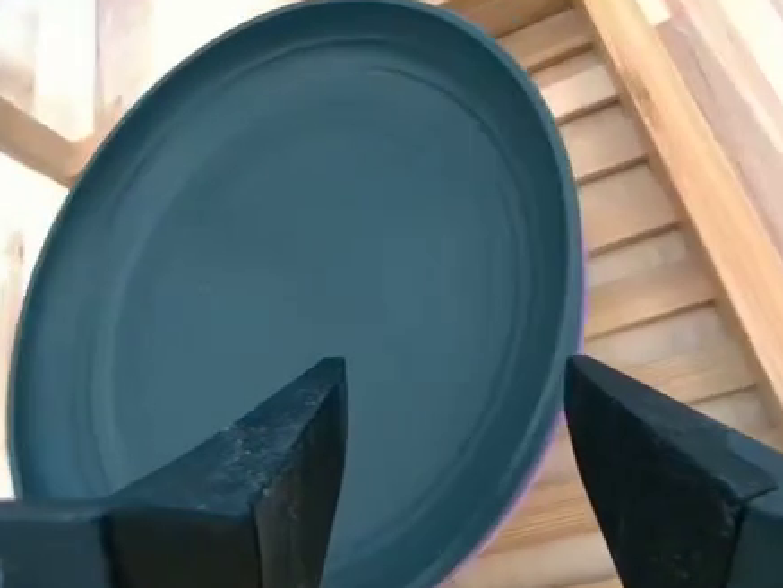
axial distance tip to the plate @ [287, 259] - 3.4 inches.
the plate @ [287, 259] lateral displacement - 2.0 inches to the left.
